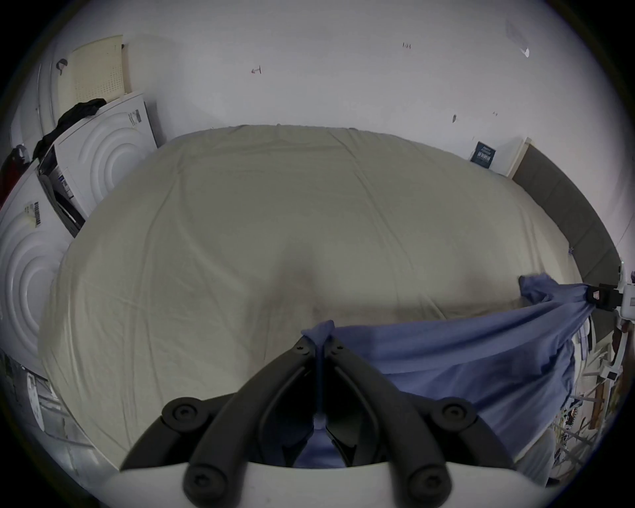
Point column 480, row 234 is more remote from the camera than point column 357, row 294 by 96 mm.
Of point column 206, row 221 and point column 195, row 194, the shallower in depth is point column 206, row 221.
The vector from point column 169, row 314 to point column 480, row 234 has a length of 602 mm.
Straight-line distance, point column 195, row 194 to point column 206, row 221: 108 mm.
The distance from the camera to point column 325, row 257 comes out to 262 mm.
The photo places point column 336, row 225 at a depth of 301 mm.
